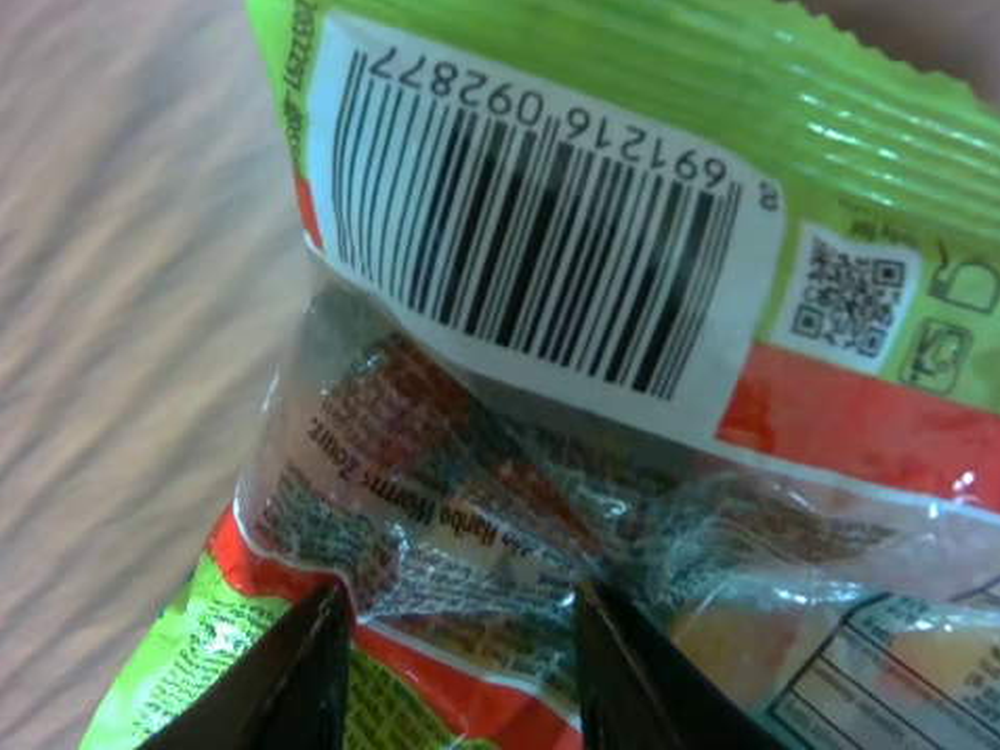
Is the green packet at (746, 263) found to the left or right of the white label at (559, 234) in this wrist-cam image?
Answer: Right
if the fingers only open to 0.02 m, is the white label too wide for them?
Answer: Yep
